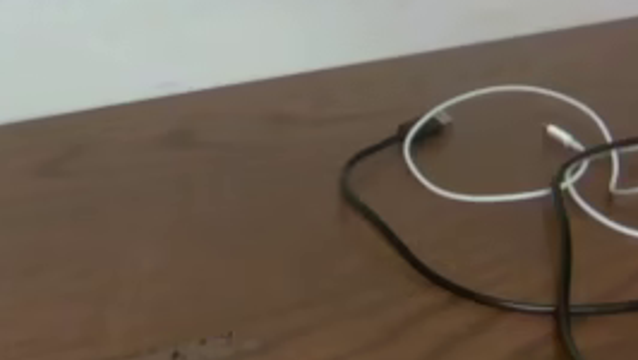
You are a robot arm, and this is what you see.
Is the point at (157,178) less than 300 millimeters out from the lens?
No.
What is the direct line distance between the point at (99,291) and the point at (157,178)? A rough figure will do. Use a full sentence.
Measured point to point, the point at (99,291) and the point at (157,178) are 118 millimeters apart.
I'm trying to figure out if the point at (356,142) or the point at (408,42) is closer to the camera. Which? Use a full sentence.
In this photo, of the point at (356,142) and the point at (408,42), the one closer to the camera is the point at (356,142).
Can you tell if the point at (584,56) is more than 1200 millimeters away from the camera?
No.
